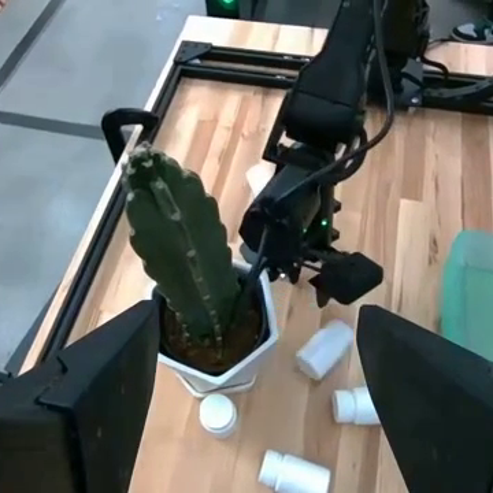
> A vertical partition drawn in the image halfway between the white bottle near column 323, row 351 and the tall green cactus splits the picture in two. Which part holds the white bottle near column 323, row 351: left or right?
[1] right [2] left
1
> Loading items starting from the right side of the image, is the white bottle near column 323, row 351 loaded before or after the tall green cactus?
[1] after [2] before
2
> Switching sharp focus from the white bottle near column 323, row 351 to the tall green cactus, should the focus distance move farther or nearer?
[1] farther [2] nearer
2
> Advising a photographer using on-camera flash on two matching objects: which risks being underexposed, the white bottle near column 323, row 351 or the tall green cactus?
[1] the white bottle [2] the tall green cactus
1
